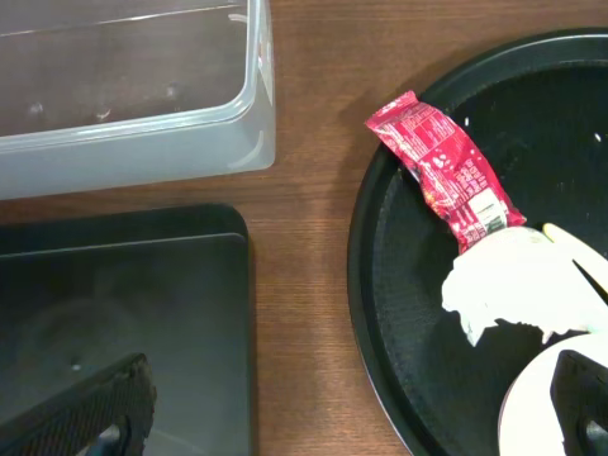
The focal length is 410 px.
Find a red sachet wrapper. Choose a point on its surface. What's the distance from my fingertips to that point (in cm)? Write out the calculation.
Where the fingertips would meet: pixel (352, 374), depth ≈ 9.5 cm
Red sachet wrapper: pixel (423, 137), depth ≈ 27.5 cm
Ahead = object depth - fingertip depth = 27.5 - 9.5 = 18.0 cm
Right of the fingertips ≈ 4.6 cm
Down from the fingertips ≈ -9.5 cm
Distance = sqrt(ahead^2 + right^2 + down^2) = sqrt(18.0^2 + 4.6^2 + (-9.5)^2) = 20.9 cm
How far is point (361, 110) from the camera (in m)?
0.326
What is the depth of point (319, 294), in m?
0.285
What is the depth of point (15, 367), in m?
0.280
